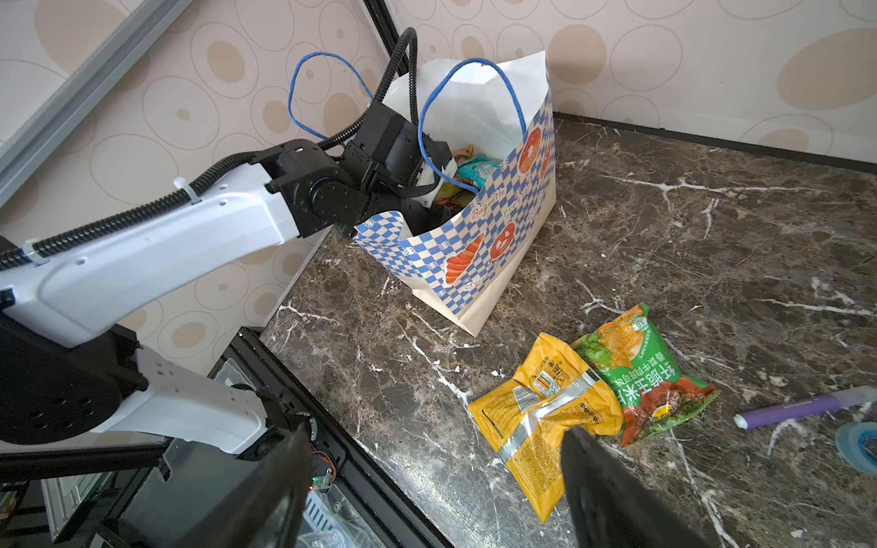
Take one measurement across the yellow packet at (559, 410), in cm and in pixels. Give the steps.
Actual span ~ 16.6 cm
Opposite edges: (505, 465), (596, 374)
Span in the image = sqrt((596 - 505)**2 + (465 - 374)**2) = 129 px
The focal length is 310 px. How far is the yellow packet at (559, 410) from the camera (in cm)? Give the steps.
Distance = focal length * actual span / span in the image = 310 * 16.6 / 129 = 39.9 cm
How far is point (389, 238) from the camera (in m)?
0.364
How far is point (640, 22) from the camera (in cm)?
46.8
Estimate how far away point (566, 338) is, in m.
0.476
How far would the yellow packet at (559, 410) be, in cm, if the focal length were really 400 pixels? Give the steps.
Distance = focal length * actual span / span in the image = 400 * 16.6 / 129 = 51.5 cm
